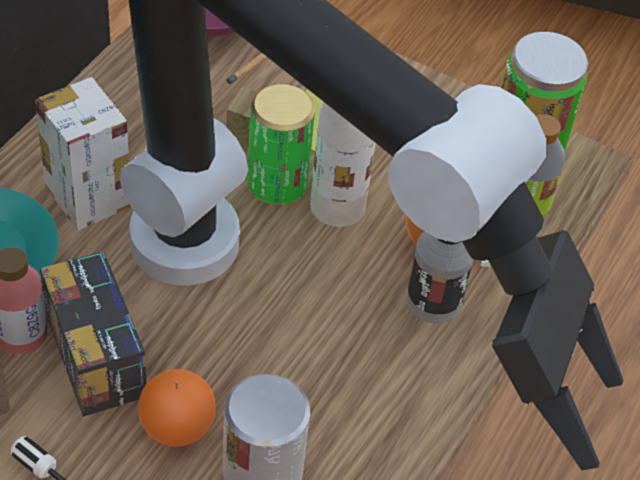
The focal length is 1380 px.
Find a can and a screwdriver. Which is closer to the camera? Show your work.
Can: at (280, 144), depth ~ 140.0 cm
Screwdriver: at (34, 458), depth ~ 123.5 cm
Comparison: 123.5 < 140.0
Answer: screwdriver
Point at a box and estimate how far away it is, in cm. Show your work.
Location: (83, 151)
Edge pixels: (77, 83), (94, 222)
Apparent size = sqrt((94 - 77)**2 + (222 - 83)**2) = 140 px
Actual size ~ 14.9 cm
Depth = focal length * actual size / apparent size = 1380 * 14.9 / 140 = 146.9 cm
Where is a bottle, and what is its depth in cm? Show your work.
Location: (438, 279)
Edge pixels: (411, 273), (466, 287)
Apparent size = sqrt((466 - 411)**2 + (287 - 273)**2) = 57 px
Actual size ~ 5.6 cm
Depth = focal length * actual size / apparent size = 1380 * 5.6 / 57 = 135.6 cm
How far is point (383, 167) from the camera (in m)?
1.523
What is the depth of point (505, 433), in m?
2.342
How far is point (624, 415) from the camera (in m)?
2.382
